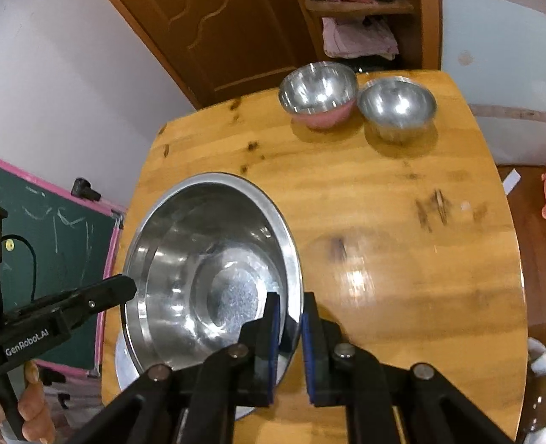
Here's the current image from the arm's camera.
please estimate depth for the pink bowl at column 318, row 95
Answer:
37.3 cm.
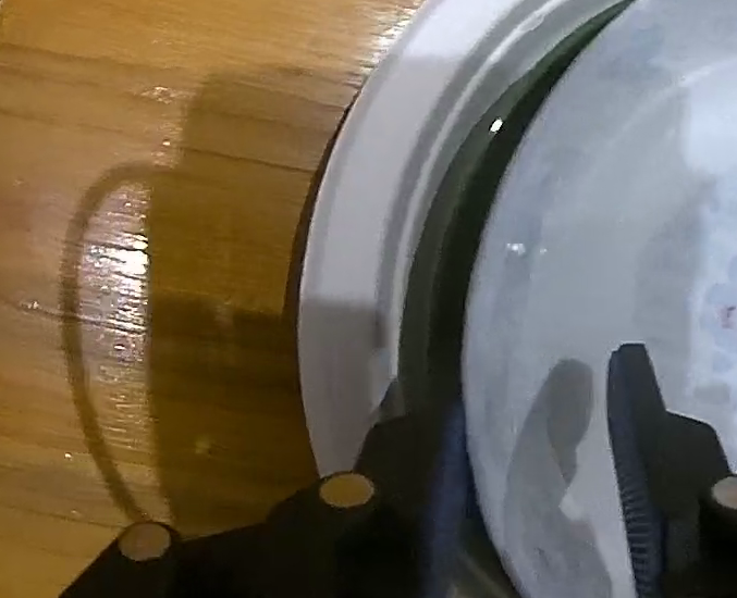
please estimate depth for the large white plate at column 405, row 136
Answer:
12.6 cm.
